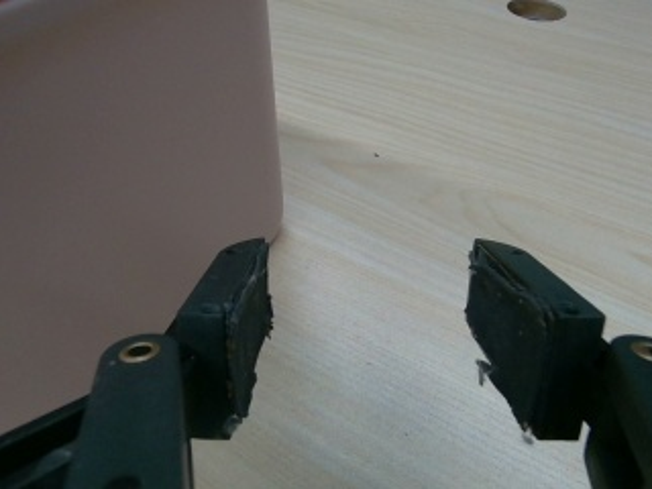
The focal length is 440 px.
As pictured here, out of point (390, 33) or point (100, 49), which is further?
point (390, 33)

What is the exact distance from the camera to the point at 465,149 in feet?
0.82

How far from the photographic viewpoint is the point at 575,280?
0.631 feet

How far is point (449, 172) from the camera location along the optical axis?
0.24m

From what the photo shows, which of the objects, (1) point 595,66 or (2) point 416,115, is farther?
(1) point 595,66

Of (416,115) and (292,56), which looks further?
(292,56)

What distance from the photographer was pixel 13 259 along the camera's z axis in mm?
99

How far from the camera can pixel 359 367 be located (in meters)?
0.17

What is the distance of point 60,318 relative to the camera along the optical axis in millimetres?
113

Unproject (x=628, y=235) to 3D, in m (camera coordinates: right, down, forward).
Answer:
(0.145, -0.004, 0.209)

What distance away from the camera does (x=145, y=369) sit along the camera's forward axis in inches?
2.48

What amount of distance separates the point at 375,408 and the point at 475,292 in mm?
80

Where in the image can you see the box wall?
[84, 184]

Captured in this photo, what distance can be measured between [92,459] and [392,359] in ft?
0.43

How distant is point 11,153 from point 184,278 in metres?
0.07

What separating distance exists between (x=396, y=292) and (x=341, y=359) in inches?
1.53

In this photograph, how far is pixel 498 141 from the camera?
0.26m

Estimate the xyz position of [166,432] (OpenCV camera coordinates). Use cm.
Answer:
(-1.9, 2.2, 5.3)
